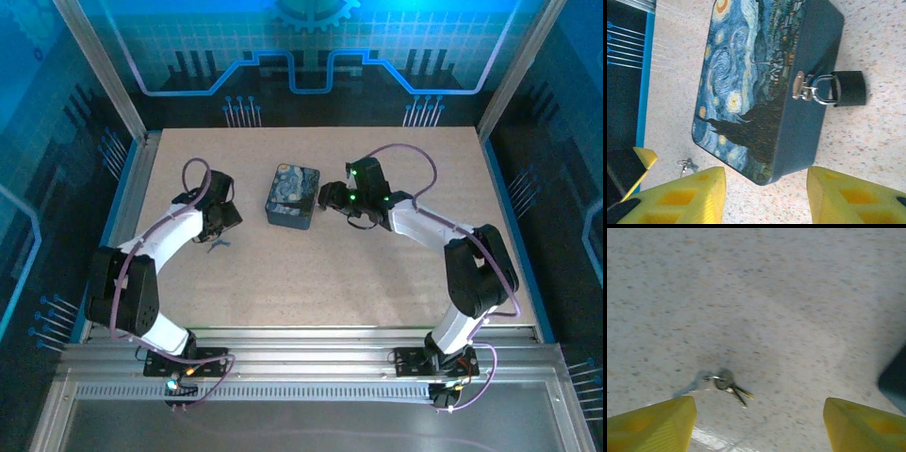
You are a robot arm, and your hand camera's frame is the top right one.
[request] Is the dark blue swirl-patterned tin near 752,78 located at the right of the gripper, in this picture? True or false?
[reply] false
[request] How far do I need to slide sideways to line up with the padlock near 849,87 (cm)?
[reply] right 7.2 cm
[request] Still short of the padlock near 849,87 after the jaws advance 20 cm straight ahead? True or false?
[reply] false
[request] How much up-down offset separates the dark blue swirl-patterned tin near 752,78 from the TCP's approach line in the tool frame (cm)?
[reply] up 1.0 cm
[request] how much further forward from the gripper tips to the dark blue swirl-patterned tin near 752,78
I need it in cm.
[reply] 10.2 cm
